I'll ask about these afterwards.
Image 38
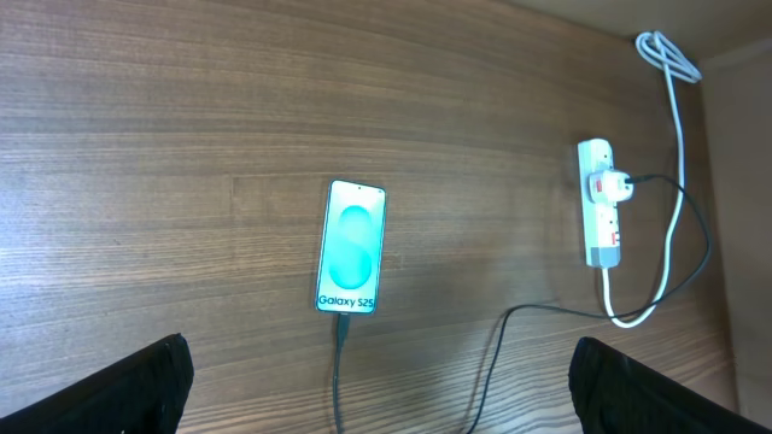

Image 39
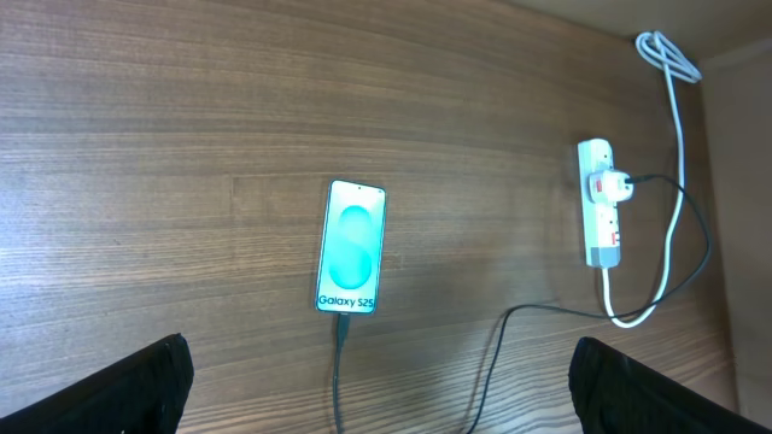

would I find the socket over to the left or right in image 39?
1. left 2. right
2
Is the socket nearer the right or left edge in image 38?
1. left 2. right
2
